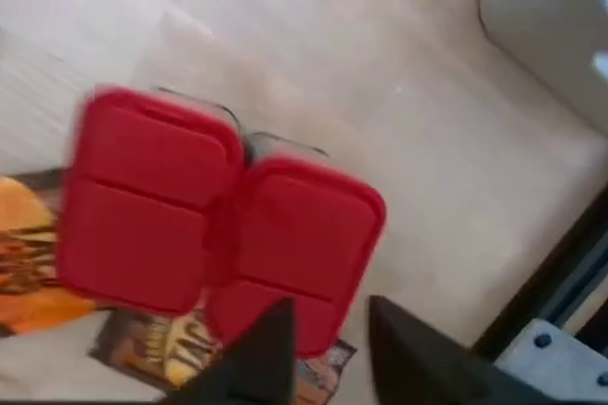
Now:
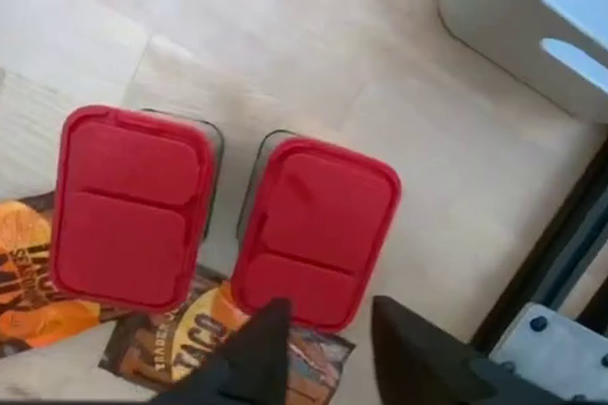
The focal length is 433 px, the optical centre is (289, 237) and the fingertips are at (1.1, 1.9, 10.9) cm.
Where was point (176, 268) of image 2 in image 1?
[195, 273]
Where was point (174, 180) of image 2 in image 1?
[199, 178]
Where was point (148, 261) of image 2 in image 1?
[163, 264]
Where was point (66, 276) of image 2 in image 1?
[70, 271]
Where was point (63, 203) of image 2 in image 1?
[73, 192]
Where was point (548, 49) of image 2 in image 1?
[600, 66]
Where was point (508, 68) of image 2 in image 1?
[544, 79]
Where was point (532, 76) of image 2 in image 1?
[569, 89]
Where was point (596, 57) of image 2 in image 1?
out of view
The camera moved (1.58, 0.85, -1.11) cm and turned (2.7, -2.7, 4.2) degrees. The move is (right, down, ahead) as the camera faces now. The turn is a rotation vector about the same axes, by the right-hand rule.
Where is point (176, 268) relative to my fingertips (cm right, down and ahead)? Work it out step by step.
Same point in image 1: (195, 273)
Lens distortion: small
With the camera's turn undone = (195, 273) rotated by (-2.7, 2.7, -4.2) degrees = (219, 299)
Shift in x = 219 − 176 = 43 px
Pixels from centre = 219 − 289 = -70 px
Depth = (focal length × move right − pixels from centre × move ahead) / shift = (433 × 1.58 − (-70) × (-1.11)) / 43 = (684.14 − 77.7) / 43 = 606.44 / 43 = 14.1 cm
Right of the camera = (x − centre x) × depth / focal length = (176 − 289) × 14.1 / 433 = -3.7 cm
Down from the camera = (y − centre y) × depth / focal length = (268 − 237) × 14.1 / 433 = 1.0 cm
From the fingertips = (right, down, depth) − fingertips = (-3.7, 1.0, 14.1) − (1.1, 1.9, 10.9) = (-4.8, -0.9, 3.2) cm
Is that point where the fingertips would close? no
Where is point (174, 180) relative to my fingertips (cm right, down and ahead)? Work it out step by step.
Same point in image 1: (199, 178)
Lens distortion: small
With the camera's turn undone = (199, 178) rotated by (-2.7, 2.7, -4.2) degrees = (217, 205)
Shift in x = 217 − 174 = 43 px
Pixels from centre = 217 − 289 = -72 px
Depth = (focal length × move right − pixels from centre × move ahead) / shift = (433 × 1.58 − (-72) × (-1.11)) / 43 = (684.14 − 79.92) / 43 = 604.22 / 43 = 14.1 cm
Right of the camera = (x − centre x) × depth / focal length = (174 − 289) × 14.1 / 433 = -3.7 cm
Down from the camera = (y − centre y) × depth / focal length = (180 − 237) × 14.1 / 433 = -1.9 cm
From the fingertips = (right, down, depth) − fingertips = (-3.7, -1.9, 14.1) − (1.1, 1.9, 10.9) = (-4.8, -3.8, 3.2) cm
Is that point where the fingertips would close? no
